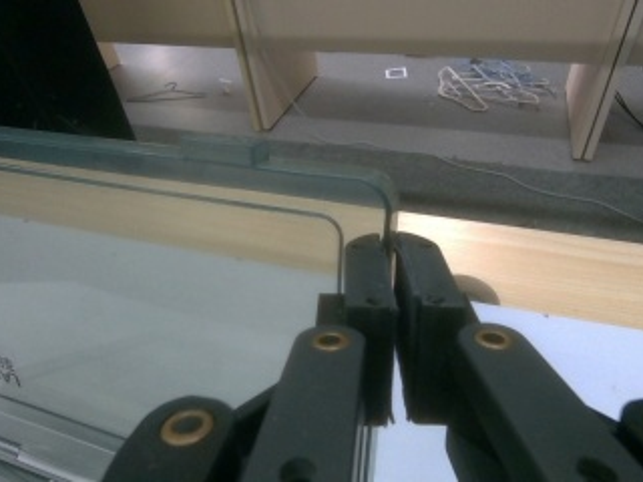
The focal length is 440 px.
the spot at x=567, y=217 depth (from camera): 1.26m
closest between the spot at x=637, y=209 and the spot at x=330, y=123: the spot at x=637, y=209
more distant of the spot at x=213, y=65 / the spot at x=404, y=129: the spot at x=213, y=65
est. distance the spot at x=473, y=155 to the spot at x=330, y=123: 0.59m
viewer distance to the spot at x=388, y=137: 1.67m
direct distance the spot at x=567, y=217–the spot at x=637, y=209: 0.21m
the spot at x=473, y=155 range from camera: 1.54m
